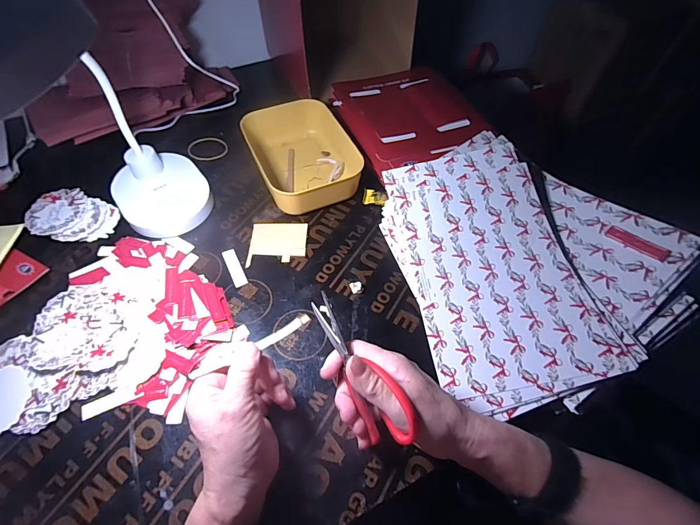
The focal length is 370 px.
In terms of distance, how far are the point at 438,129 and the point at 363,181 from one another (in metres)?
0.152

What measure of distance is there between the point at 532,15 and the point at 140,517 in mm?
1358

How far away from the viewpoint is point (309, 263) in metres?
0.491

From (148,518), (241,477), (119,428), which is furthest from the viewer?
(119,428)

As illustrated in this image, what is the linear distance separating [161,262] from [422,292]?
0.335 m

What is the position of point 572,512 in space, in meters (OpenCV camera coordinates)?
(0.176, 0.197, 0.291)

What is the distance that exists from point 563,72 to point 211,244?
111.7 cm

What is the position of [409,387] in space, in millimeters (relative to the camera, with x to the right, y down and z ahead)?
(47, 99, 292)

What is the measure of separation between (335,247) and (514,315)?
0.238m

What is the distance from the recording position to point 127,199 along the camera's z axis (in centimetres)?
52.1

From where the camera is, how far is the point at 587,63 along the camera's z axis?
1.009m

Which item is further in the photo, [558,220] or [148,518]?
[558,220]

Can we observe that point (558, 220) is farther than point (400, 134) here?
No

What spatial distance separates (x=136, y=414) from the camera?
38.0 centimetres

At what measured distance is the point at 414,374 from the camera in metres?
0.305

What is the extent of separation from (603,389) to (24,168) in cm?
113.7

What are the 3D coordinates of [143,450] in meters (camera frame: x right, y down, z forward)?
(-0.203, 0.185, 0.363)

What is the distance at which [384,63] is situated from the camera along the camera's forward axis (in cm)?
77.9

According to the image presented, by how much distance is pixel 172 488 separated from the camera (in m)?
0.347

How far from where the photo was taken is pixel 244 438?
0.916ft

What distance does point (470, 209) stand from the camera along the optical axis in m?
0.459

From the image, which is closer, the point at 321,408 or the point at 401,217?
the point at 321,408

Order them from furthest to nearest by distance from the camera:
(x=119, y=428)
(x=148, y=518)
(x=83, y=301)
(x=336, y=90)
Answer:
(x=336, y=90), (x=83, y=301), (x=119, y=428), (x=148, y=518)
